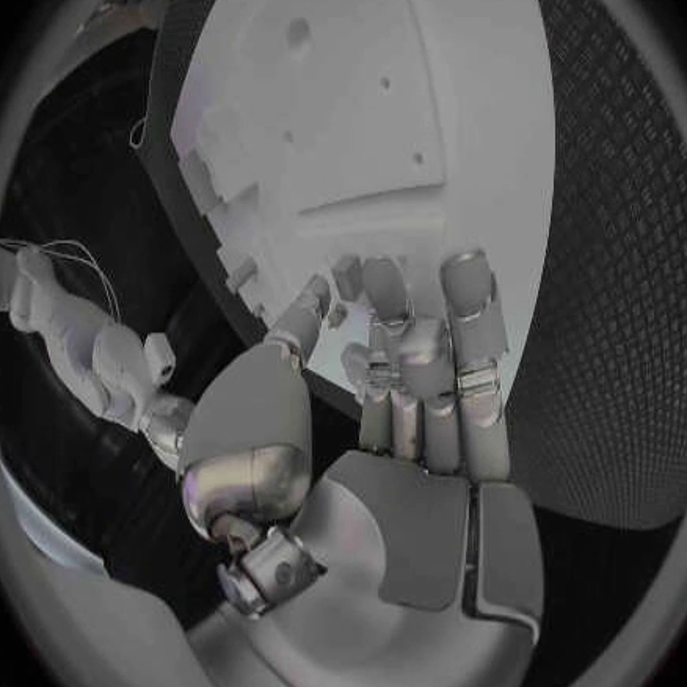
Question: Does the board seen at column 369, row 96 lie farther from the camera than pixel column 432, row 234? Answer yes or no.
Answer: no

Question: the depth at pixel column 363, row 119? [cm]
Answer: Its depth is about 7.9 cm.

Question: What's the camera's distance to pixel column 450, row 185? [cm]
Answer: 8.2 cm, roughly.

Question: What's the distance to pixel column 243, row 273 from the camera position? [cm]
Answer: The camera is 21.5 cm from pixel column 243, row 273.

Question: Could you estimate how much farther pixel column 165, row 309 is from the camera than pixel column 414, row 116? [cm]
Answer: Pixel column 165, row 309 sits 84.3 cm further back.

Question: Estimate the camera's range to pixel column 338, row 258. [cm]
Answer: 14.8 cm.

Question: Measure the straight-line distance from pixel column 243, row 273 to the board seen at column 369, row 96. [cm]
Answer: Just about 19.1 cm.

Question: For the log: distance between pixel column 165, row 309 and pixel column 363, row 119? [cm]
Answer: 127.7 cm or so.

